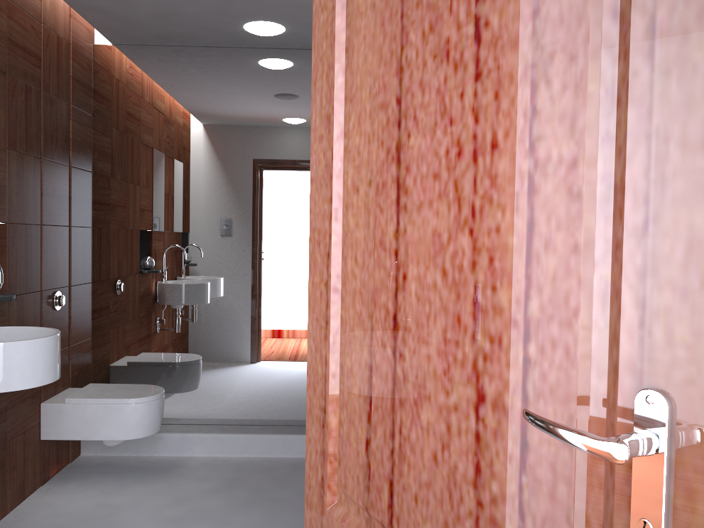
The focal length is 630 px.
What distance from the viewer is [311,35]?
11.1ft

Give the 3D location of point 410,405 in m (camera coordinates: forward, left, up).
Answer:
(0.73, -0.07, -0.16)

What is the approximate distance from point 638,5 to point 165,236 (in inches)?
135

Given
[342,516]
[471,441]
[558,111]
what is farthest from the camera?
[342,516]

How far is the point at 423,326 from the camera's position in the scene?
706 mm

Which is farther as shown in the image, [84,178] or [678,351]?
[84,178]

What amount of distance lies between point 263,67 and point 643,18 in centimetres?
339

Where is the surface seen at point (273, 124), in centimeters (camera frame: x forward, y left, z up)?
(363, 45, 81)

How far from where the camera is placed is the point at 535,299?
1.79 ft

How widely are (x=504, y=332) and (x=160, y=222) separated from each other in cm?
331

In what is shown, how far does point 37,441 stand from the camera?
3.01 metres

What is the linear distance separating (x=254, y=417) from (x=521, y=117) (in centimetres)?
337

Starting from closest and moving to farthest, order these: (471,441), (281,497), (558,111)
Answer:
(558,111), (471,441), (281,497)

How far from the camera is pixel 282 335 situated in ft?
12.1

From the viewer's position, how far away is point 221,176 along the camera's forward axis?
3.63m

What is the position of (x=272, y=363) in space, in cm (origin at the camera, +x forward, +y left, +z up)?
(368, 47, -58)

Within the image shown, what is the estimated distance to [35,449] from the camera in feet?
9.80

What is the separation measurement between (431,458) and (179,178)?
3208 mm

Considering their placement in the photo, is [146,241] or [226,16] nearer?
[226,16]

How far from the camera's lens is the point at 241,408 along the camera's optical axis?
12.1 feet

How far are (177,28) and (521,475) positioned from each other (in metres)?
3.28

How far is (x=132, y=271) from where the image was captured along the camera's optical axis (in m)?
3.64
